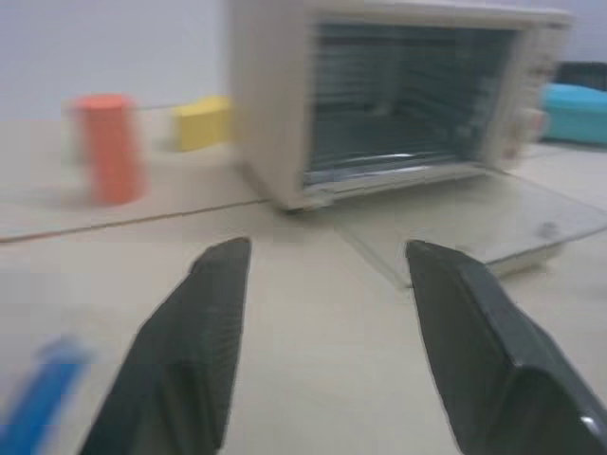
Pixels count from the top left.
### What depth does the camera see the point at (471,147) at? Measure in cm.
It's roughly 42.6 centimetres from the lens.

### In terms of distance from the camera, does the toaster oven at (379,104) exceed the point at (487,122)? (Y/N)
Y

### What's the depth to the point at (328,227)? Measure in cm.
It's roughly 32.9 centimetres from the lens.

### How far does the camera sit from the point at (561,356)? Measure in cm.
Estimated at 6.1 centimetres.

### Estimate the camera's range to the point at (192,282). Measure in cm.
The point at (192,282) sits about 7.4 centimetres away.

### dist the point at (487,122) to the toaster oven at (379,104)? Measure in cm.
Approximately 16.2 centimetres.

